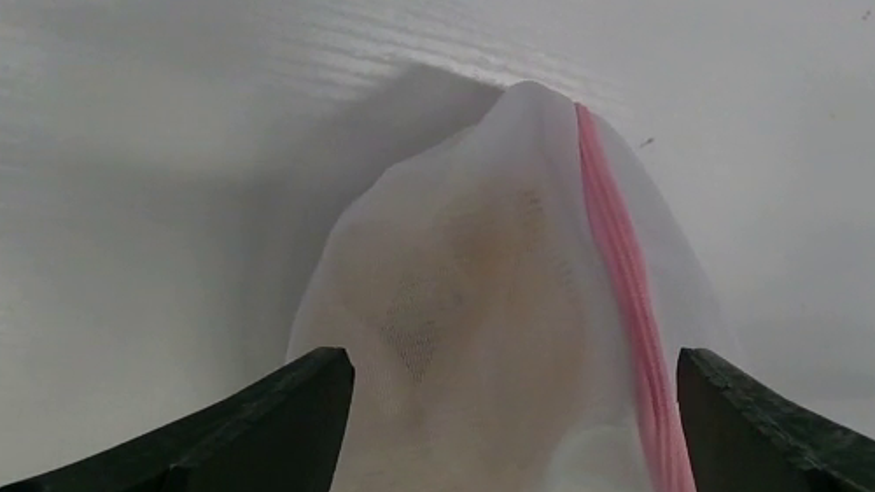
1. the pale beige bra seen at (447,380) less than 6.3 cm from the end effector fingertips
No.
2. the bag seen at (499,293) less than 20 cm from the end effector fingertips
Yes.
